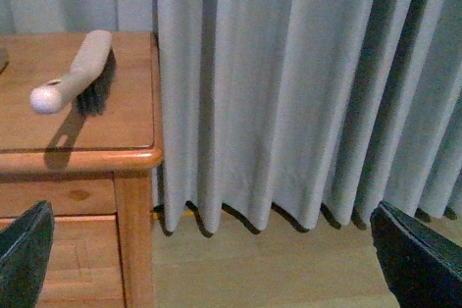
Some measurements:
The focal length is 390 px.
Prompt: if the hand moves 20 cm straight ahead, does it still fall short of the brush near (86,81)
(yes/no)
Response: yes

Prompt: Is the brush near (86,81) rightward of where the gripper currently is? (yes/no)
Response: no

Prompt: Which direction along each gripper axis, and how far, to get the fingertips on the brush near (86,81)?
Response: 10.9 cm left, 10.1 cm down, 32.1 cm forward

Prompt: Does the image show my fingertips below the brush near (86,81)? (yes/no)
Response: yes

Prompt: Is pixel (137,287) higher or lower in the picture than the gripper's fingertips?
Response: lower

